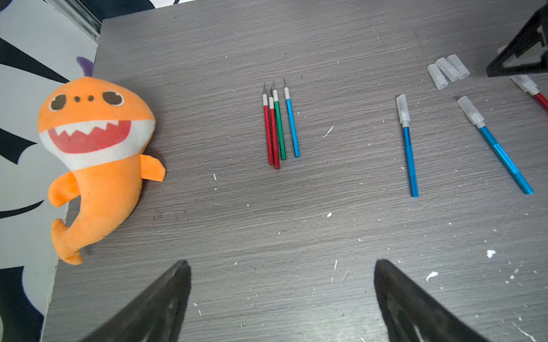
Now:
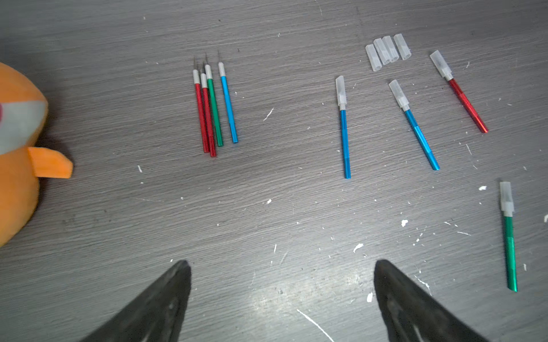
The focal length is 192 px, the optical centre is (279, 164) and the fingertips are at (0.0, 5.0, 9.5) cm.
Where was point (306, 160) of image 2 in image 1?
[367, 176]
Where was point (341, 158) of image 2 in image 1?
[406, 176]
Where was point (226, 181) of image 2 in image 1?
[288, 192]
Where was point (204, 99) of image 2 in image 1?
[271, 118]
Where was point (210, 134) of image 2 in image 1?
[275, 148]
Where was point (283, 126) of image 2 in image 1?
[343, 142]
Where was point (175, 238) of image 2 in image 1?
[240, 242]
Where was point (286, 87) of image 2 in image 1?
[346, 107]
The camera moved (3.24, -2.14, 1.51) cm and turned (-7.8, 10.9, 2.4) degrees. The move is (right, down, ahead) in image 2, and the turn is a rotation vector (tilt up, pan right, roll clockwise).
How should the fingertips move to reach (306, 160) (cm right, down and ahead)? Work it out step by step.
Same point in image 1: (367, 176)
Lens distortion: small
Corrected for the turn = (367, 176) rotated by (7.8, -10.9, -2.4) degrees = (326, 147)
Shift in x = 326 - 306 = 20 px
Pixels from centre = 326 - 279 = 47 px
Depth = (focal length × move right - pixels from centre × move ahead) / shift = (192 × 3.24 - 47 × 1.51) / 20 = (622.08 - 70.97) / 20 = 551.11 / 20 = 27.6 cm
Right of the camera = (x - centre x) × depth / focal length = (306 - 279) × 27.6 / 192 = 3.9 cm
Down from the camera = (y - centre y) × depth / focal length = (160 - 164) × 27.6 / 192 = -0.6 cm
From the fingertips = (right, down, depth) - fingertips = (3.9, -0.6, 27.6) - (0.0, 5.0, 9.5) = (3.9, -5.6, 18.1) cm
If I closed now, would that point be between the fingertips? no
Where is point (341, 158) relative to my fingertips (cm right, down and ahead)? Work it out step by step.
Same point in image 1: (406, 176)
Lens distortion: small
Corrected for the turn = (406, 176) rotated by (7.8, -10.9, -2.4) degrees = (359, 146)
Shift in x = 359 - 341 = 18 px
Pixels from centre = 359 - 279 = 80 px
Depth = (focal length × move right - pixels from centre × move ahead) / shift = (192 × 3.24 - 80 × 1.51) / 18 = (622.08 - 120.8) / 18 = 501.28 / 18 = 27.8 cm
Right of the camera = (x - centre x) × depth / focal length = (341 - 279) × 27.8 / 192 = 9.0 cm
Down from the camera = (y - centre y) × depth / focal length = (158 - 164) × 27.8 / 192 = -0.9 cm
From the fingertips = (right, down, depth) - fingertips = (9.0, -0.9, 27.8) - (0.0, 5.0, 9.5) = (9.0, -5.9, 18.3) cm
If I closed now, would that point be between the fingertips? no
